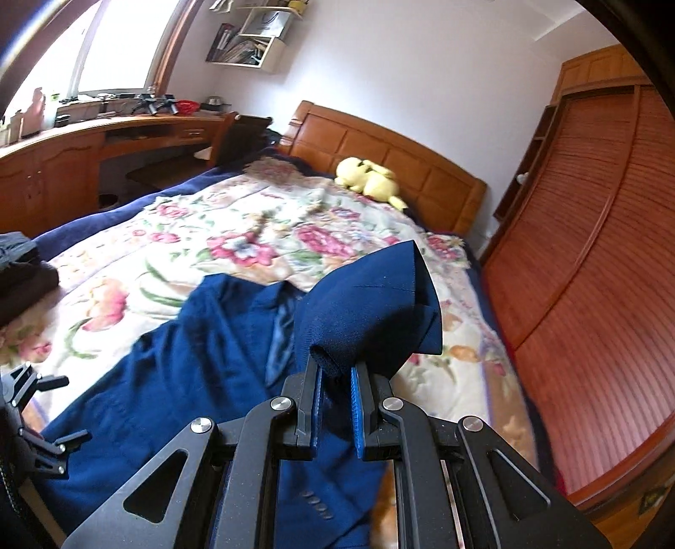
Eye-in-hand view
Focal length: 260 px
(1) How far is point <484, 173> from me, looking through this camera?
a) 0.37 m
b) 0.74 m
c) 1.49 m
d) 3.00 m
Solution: c
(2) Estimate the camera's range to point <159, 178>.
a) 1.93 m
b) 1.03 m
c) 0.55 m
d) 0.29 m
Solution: b
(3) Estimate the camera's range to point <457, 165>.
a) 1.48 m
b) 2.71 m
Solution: a
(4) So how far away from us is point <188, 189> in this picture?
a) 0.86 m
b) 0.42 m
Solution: a
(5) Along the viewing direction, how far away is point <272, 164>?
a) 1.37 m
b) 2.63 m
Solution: a
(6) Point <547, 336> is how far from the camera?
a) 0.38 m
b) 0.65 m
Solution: b
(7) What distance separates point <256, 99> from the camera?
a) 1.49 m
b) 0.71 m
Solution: a
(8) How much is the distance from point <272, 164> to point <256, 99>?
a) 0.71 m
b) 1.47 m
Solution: a
